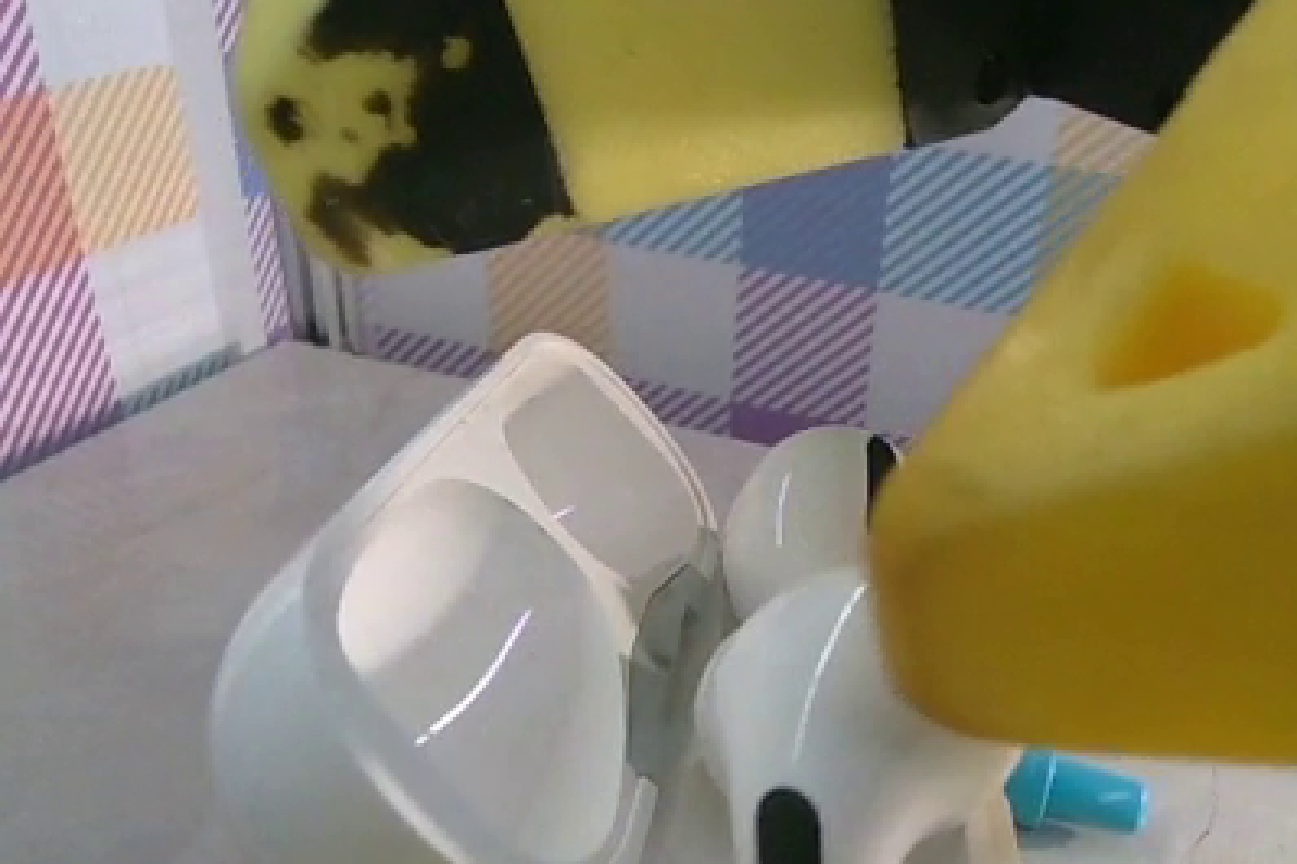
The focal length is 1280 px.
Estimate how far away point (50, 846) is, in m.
0.427
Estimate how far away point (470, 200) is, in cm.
9.1
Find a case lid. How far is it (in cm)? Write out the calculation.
Pixel: (451, 699)
Edges: (335, 519), (644, 828)
Apparent size = √((644 - 335)² + (828 - 519)²) = 437 px
Real size ≈ 2.2 cm
Depth = focal length · real size / apparent size = 1280 · 2.2 / 437 = 6.4 cm
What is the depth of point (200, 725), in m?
0.487
